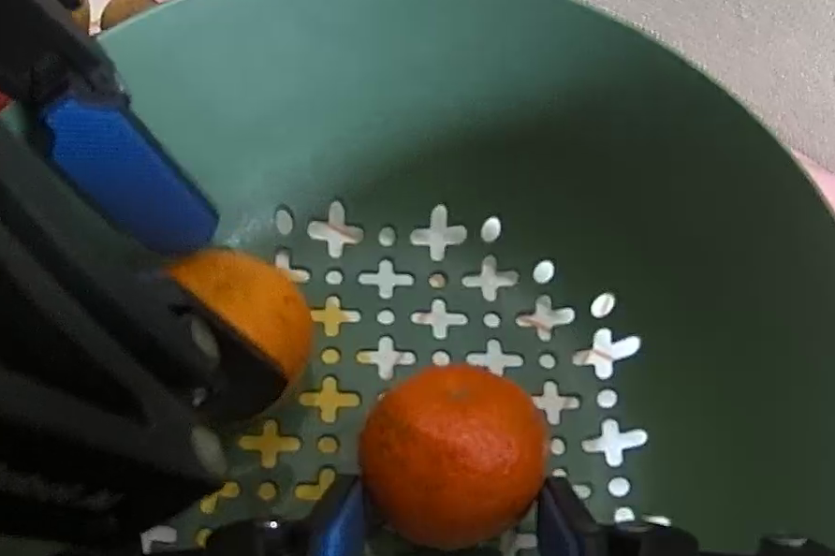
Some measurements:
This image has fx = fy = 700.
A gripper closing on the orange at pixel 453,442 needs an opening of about 0.037 metres.
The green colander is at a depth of 0.204 metres.
